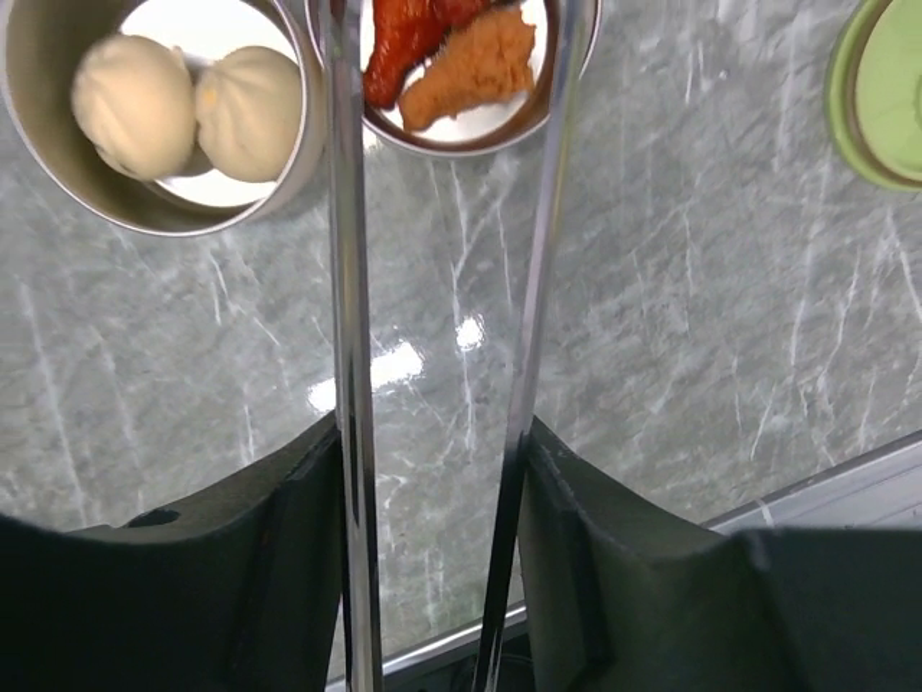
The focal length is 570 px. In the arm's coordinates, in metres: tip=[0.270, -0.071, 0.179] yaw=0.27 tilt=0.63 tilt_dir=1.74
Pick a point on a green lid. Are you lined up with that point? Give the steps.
Green lid: at (888, 87)
Spot straight below the gripper: (427, 303)
Offset right in the picture ≈ 0.238 m
Offset up in the picture ≈ 0.116 m
Picture right, in the arm's axes = (cos(yaw), sin(yaw)) = (cos(0.27), sin(0.27)) = (0.964, 0.267)
Picture up, in the arm's axes = (-sin(yaw), cos(yaw)) = (-0.267, 0.964)
Move = offset right × picture right + offset up × picture up = 0.238 × (0.964, 0.267) + 0.116 × (-0.267, 0.964) = (0.198, 0.175) m
New position = tip + move = (0.270, -0.071) + (0.198, 0.175) = (0.468, 0.104) m
Length of the move = √(0.198² + 0.175²) = 0.264 m
Lined up (within 0.02 m)? 0.264 ≥ 0.02, so no
